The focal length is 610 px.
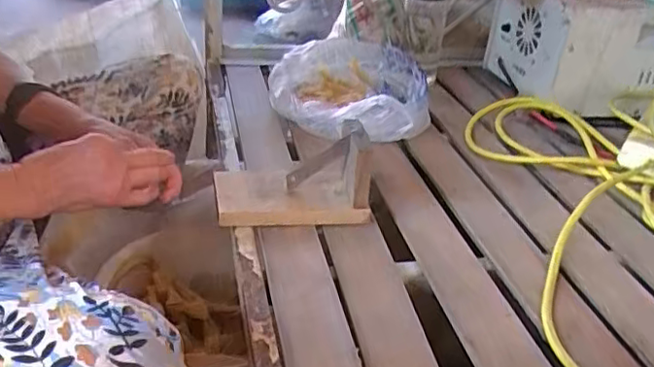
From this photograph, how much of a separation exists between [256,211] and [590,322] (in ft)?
1.08

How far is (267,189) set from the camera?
0.68 m

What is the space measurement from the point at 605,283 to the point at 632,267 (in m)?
0.05

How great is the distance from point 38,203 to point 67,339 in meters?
0.19

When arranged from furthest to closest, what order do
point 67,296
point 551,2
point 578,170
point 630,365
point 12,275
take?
point 551,2
point 578,170
point 630,365
point 12,275
point 67,296

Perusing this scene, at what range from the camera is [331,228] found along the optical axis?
0.63 metres

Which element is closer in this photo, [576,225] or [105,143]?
[105,143]

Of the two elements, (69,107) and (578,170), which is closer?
(69,107)

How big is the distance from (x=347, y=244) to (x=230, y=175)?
0.16 metres

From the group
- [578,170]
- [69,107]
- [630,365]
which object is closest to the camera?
[630,365]

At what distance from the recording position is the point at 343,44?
1069 millimetres

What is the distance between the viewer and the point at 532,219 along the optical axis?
2.252 feet

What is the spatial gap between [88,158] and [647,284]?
549 millimetres

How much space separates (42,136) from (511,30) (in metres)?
0.74

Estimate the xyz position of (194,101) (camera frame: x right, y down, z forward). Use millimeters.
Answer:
(-191, -119, 879)

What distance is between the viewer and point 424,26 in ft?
3.27

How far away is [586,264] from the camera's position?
63.7cm

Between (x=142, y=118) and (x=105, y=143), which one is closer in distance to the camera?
(x=105, y=143)

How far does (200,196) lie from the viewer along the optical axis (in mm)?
921

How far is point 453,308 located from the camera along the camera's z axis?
22.24 inches

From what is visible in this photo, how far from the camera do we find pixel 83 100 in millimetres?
759

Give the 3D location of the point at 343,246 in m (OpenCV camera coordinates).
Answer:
(0.016, 0.062, 0.612)

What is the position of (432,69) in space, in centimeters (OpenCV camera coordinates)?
(19.2, -20.7, 112.2)
